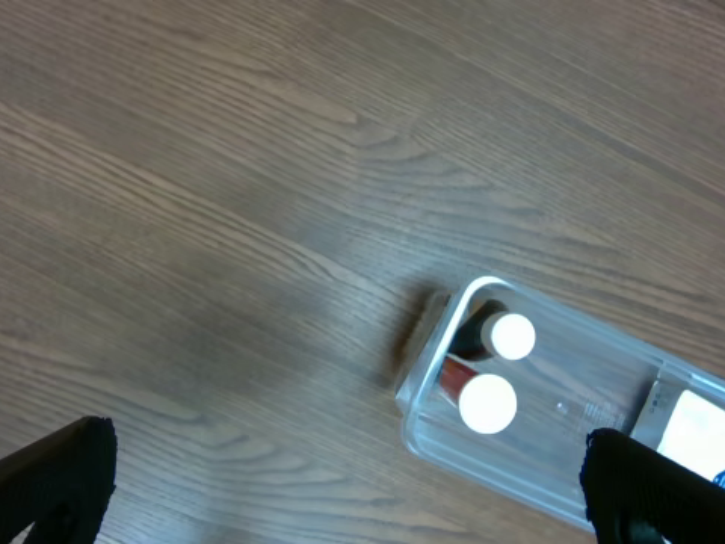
The estimated depth of the spot at <215, 59> from the camera is 40.4cm.
In this image, the depth of the spot at <120, 174> is roughly 39.1cm.
In camera coordinates, the spot at <98, 141> has a depth of 38.9cm.
Between the spot at <76, 443> and the spot at <529, 283>, the one lying at greater depth is the spot at <529, 283>.
Taking depth into account, the spot at <98, 141> and the spot at <215, 59> are 11.6cm apart.
